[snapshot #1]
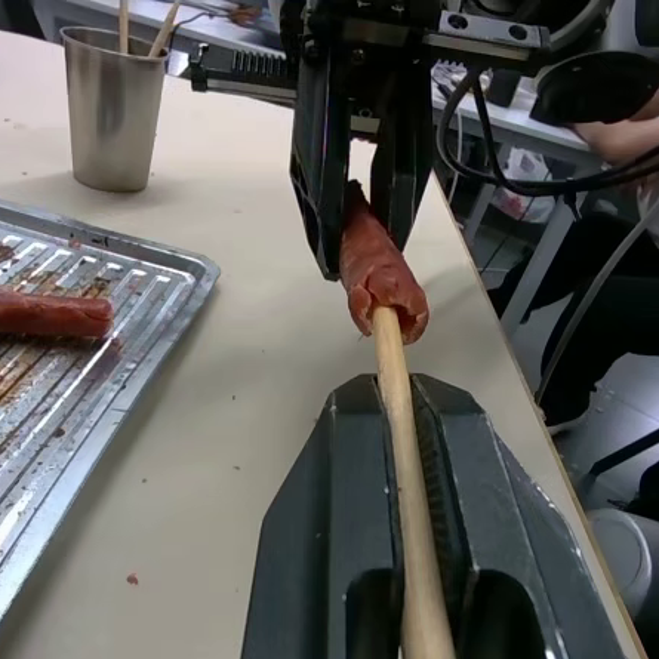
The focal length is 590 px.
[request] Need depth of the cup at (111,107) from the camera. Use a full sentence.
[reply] From the viewpoint of this photo, the cup at (111,107) is 14.2 in away.
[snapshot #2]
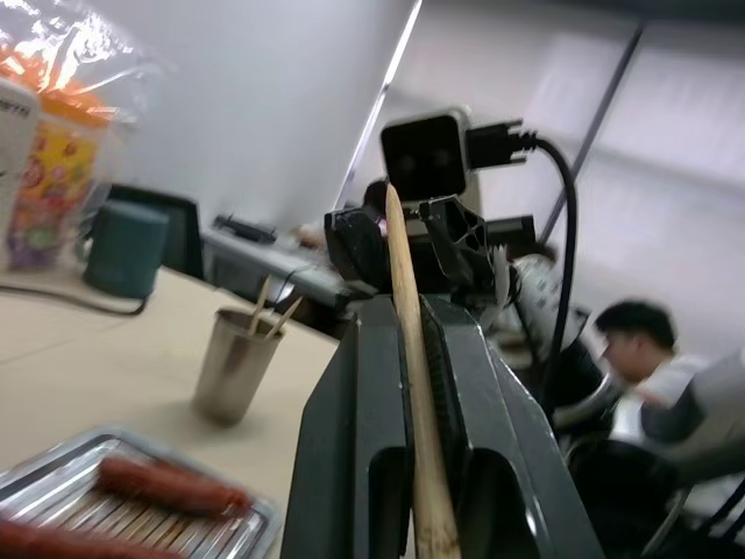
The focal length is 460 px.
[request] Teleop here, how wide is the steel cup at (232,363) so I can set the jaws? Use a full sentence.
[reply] The span of the steel cup at (232,363) from edge to edge is 2.0 in.
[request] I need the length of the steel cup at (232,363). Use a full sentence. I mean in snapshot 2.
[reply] The longest side of the steel cup at (232,363) is approximately 3.7 in.
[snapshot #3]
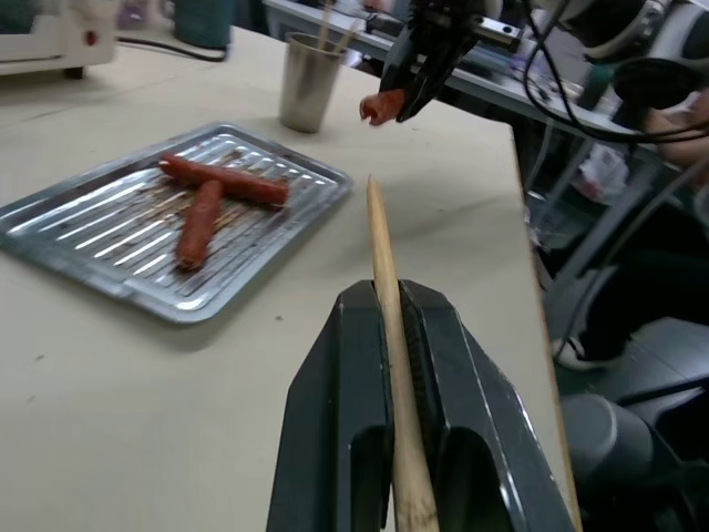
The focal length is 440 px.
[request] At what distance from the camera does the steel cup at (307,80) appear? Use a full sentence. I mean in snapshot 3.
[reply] Seen from the camera, the steel cup at (307,80) lies at a depth of 17.5 in.
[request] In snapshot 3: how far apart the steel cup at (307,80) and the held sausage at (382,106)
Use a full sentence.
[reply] The real-world distance between the steel cup at (307,80) and the held sausage at (382,106) is approximately 6.5 in.
